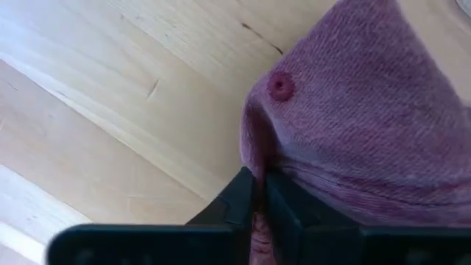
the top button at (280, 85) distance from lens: 10 cm
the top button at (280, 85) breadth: 1 cm
